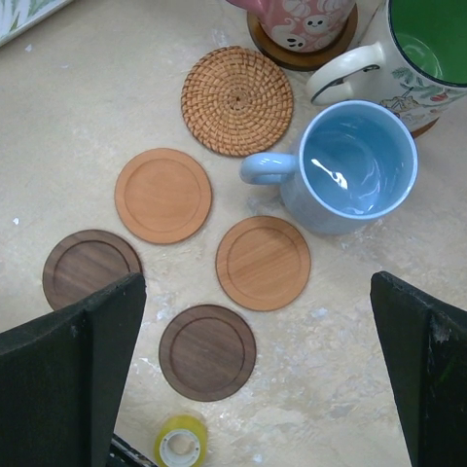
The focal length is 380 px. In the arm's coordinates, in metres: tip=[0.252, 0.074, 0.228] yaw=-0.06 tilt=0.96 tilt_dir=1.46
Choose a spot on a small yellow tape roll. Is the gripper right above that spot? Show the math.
Small yellow tape roll: pixel (183, 430)
Spot straight below the gripper: (243, 270)
Gap right in the image ≈ -0.053 m
Gap up in the image ≈ -0.143 m
Image right, in the arm's axes = (cos(yaw), sin(yaw)) = (cos(-0.06), sin(-0.06)) = (0.998, -0.060)
Image up, in the arm's axes = (-sin(yaw), cos(yaw)) = (0.060, 0.998)
Move = gap right × image right + gap up × image up = -0.053 × (0.998, -0.060) + (-0.143) × (0.060, 0.998) = (-0.061, -0.140) m
Goal = tip + move = (0.252, 0.074) + (-0.061, -0.140) = (0.191, -0.066) m
Length of the move = √((-0.061)² + (-0.140)²) = 0.153 m
Lined up (within 0.02 m)? 0.153 ≥ 0.02, so no
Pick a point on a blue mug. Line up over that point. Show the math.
Blue mug: pixel (349, 170)
Spot straight below the gripper: (243, 270)
Gap right in the image ≈ 0.102 m
Gap up in the image ≈ 0.094 m
Image right, in the arm's axes = (cos(yaw), sin(yaw)) = (cos(-0.06), sin(-0.06)) = (0.998, -0.060)
Image up, in the arm's axes = (-sin(yaw), cos(yaw)) = (0.060, 0.998)
Move = gap right × image right + gap up × image up = 0.102 × (0.998, -0.060) + 0.094 × (0.060, 0.998) = (0.107, 0.088) m
Goal = tip + move = (0.252, 0.074) + (0.107, 0.088) = (0.359, 0.162) m
Length of the move = √(0.107² + 0.088²) = 0.139 m
Lined up to begin with (within 0.02 m)? 0.139 ≥ 0.02, so no
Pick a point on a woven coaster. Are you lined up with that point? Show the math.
Woven coaster: pixel (237, 94)
Spot straight below the gripper: (243, 270)
Gap right in the image ≈ -0.005 m
Gap up in the image ≈ 0.168 m
Image right, in the arm's axes = (cos(yaw), sin(yaw)) = (cos(-0.06), sin(-0.06)) = (0.998, -0.060)
Image up, in the arm's axes = (-sin(yaw), cos(yaw)) = (0.060, 0.998)
Move = gap right × image right + gap up × image up = -0.005 × (0.998, -0.060) + 0.168 × (0.060, 0.998) = (0.005, 0.168) m
Goal = tip + move = (0.252, 0.074) + (0.005, 0.168) = (0.257, 0.242) m
Length of the move = √(0.005² + 0.168²) = 0.168 m
Lined up (within 0.02 m)? 0.168 ≥ 0.02, so no
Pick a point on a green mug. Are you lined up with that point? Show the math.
Green mug: pixel (430, 51)
Spot straight below the gripper: (243, 270)
Gap right in the image ≈ 0.177 m
Gap up in the image ≈ 0.206 m
Image right, in the arm's axes = (cos(yaw), sin(yaw)) = (cos(-0.06), sin(-0.06)) = (0.998, -0.060)
Image up, in the arm's axes = (-sin(yaw), cos(yaw)) = (0.060, 0.998)
Move = gap right × image right + gap up × image up = 0.177 × (0.998, -0.060) + 0.206 × (0.060, 0.998) = (0.189, 0.195) m
Goal = tip + move = (0.252, 0.074) + (0.189, 0.195) = (0.441, 0.269) m
Length of the move = √(0.189² + 0.195²) = 0.272 m
Lined up (within 0.02 m)? 0.272 ≥ 0.02, so no
